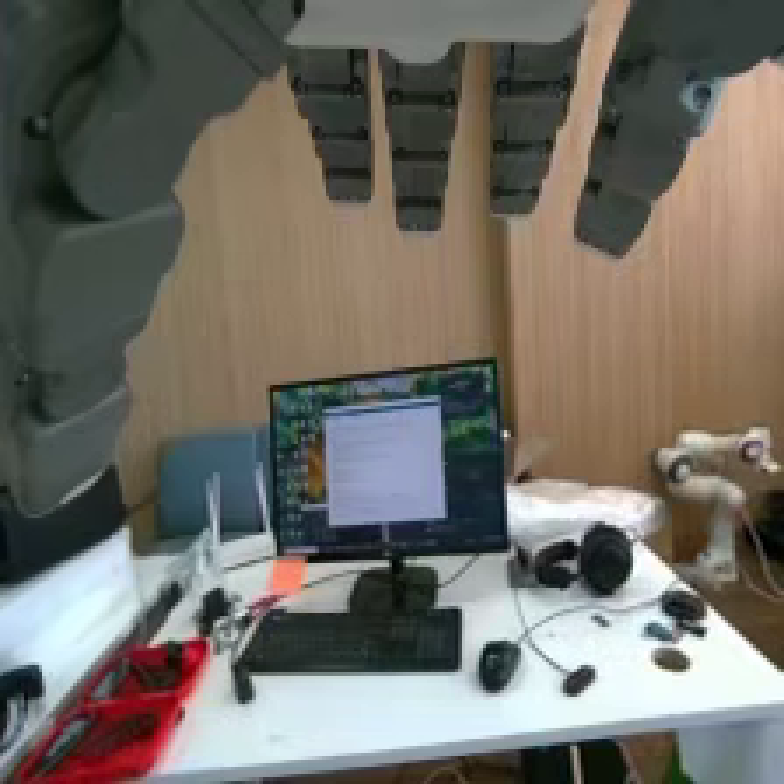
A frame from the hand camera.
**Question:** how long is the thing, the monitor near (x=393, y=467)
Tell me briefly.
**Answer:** Best guess, 529 millimeters.

